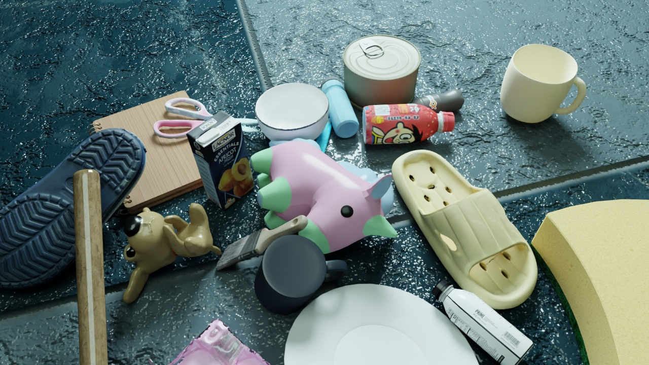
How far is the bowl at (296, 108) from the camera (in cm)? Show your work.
Endpoints: (254, 110), (328, 111)
Real span ≈ 11.6 cm
Apparent span = sqrt((328 - 254)^2 + (111 - 110)^2) = 74 px
Focal length ≈ 470 px
Distance from the camera = focal length * real span / apparent span = 470 * 11.6 / 74 = 73.7 cm
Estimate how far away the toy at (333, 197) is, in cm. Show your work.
Endpoints: (257, 180), (391, 180)
Real span ≈ 17.8 cm
Apparent span = 391 - 257 = 134 px
Distance from the camera = focal length * real span / apparent span = 470 * 17.8 / 134 = 62.4 cm
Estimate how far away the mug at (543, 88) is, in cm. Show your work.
Endpoints: (500, 89), (586, 89)
Real span ≈ 13.4 cm
Apparent span = 586 - 500 = 86 px
Distance from the camera = focal length * real span / apparent span = 470 * 13.4 / 86 = 73.2 cm
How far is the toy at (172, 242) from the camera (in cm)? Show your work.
Endpoints: (122, 300), (219, 248)
Real span ≈ 13.5 cm
Apparent span = sqrt((219 - 122)^2 + (300 - 248)^2) = 110 px
Distance from the camera = focal length * real span / apparent span = 470 * 13.5 / 110 = 57.7 cm
